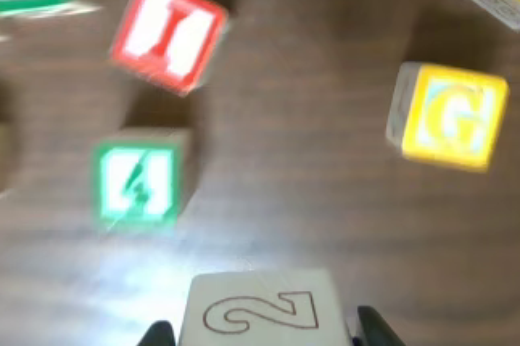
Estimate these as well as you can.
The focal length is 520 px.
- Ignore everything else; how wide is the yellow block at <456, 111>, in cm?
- Around 3.1 cm across.
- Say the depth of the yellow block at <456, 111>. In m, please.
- About 0.176 m from the camera.
